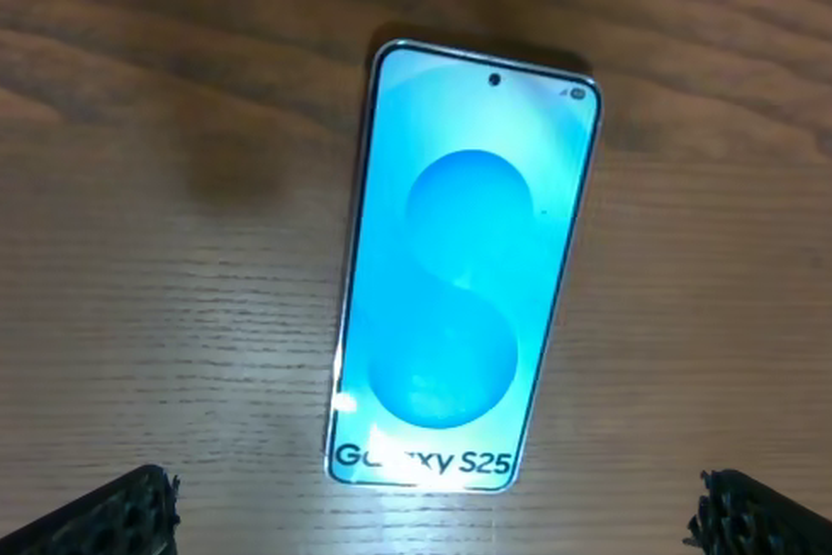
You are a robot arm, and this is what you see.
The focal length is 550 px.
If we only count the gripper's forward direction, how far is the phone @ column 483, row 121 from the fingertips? Approx. 98 mm
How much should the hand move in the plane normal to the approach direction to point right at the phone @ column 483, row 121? Right: 14 mm, up: 50 mm
